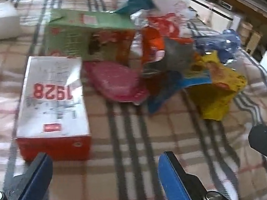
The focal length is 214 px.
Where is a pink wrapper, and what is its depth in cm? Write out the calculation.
Pixel: (114, 81)
Edges: (88, 78), (145, 86)
Size in the image = √((145 - 88)² + (86 - 78)²) = 58 px
Physical size ≈ 5.5 cm
Depth = focal length · physical size / size in the image = 214 · 5.5 / 58 = 20.3 cm
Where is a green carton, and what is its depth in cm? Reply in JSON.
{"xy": [89, 36], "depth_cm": 19.5}
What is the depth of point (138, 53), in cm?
25.0
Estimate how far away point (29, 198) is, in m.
0.079
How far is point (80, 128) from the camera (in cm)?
13.4
